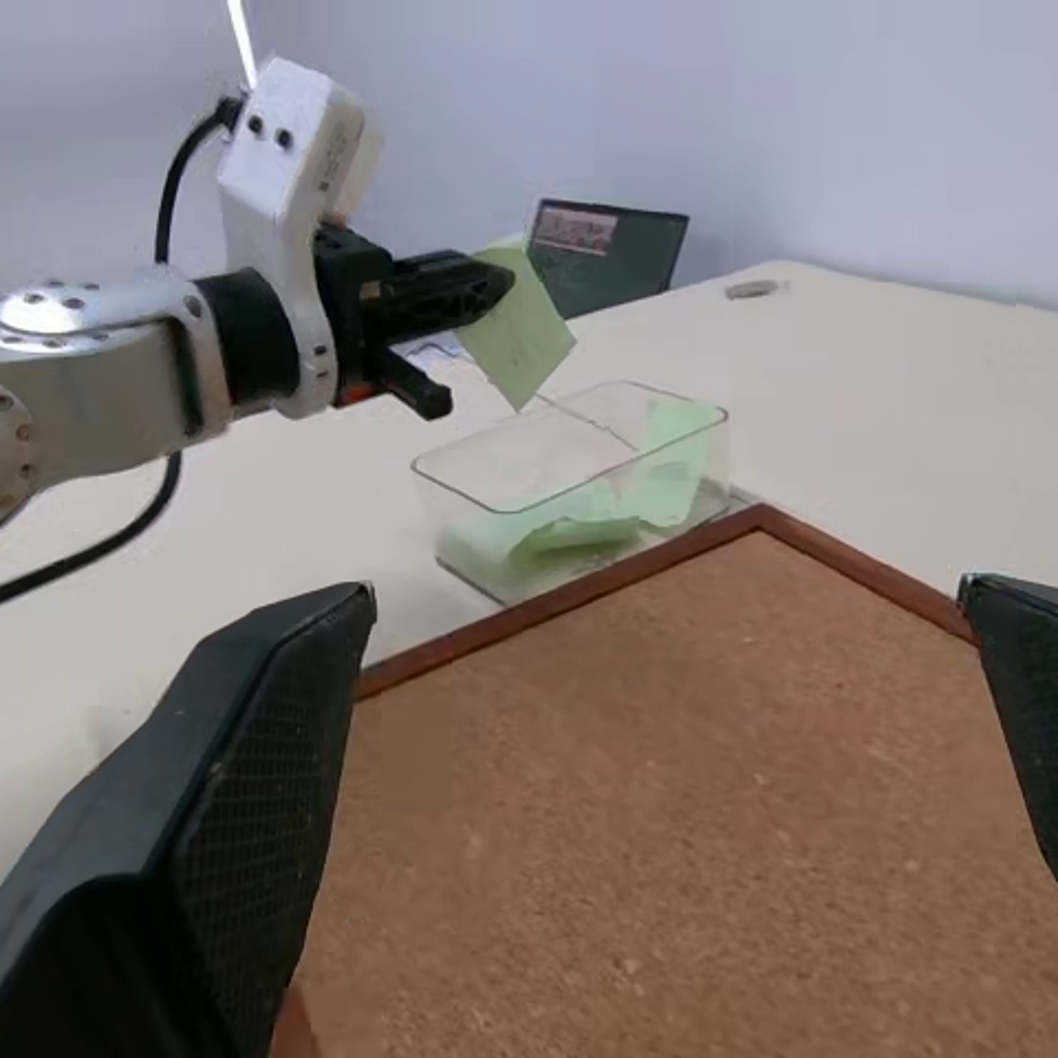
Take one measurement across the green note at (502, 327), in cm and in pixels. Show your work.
True size ~ 4.5 cm
Endpoints: (465, 348), (551, 302)
Size in pixels = sqrt((551 - 465)**2 + (348 - 302)**2) = 98 px
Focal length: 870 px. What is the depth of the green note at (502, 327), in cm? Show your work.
Distance from the camera = focal length * true size / size in pixels = 870 * 4.5 / 98 = 39.9 cm
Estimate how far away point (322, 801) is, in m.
0.081
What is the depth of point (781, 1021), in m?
0.213
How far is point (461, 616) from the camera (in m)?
0.409
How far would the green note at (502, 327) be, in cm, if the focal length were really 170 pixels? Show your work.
Distance from the camera = focal length * true size / size in pixels = 170 * 4.5 / 98 = 7.8 cm
